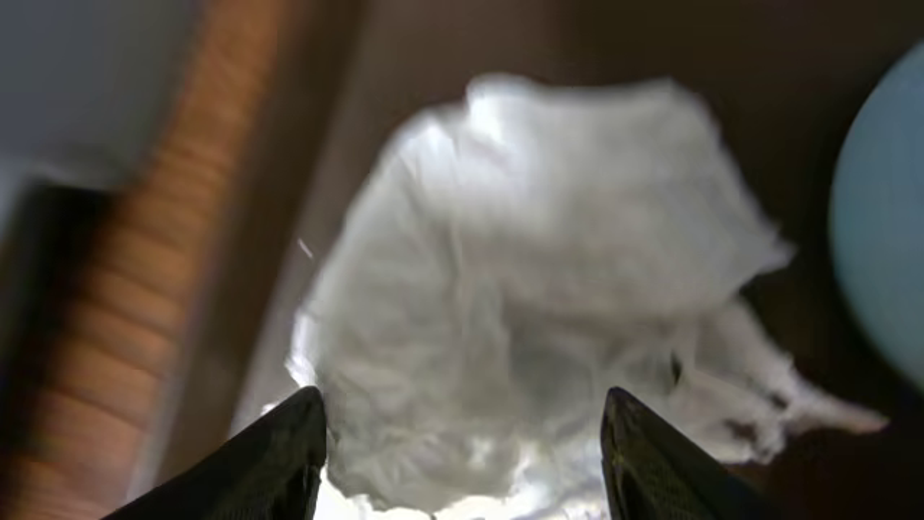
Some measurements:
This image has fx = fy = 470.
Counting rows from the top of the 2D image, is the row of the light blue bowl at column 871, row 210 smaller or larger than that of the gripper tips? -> The row number is smaller for the light blue bowl at column 871, row 210.
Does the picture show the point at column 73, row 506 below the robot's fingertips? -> Yes.
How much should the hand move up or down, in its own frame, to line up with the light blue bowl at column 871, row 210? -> The gripper should go 3.9 centimeters up.
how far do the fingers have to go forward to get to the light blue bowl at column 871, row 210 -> I'd say 2.3 centimeters.
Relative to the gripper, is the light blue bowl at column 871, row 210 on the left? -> No
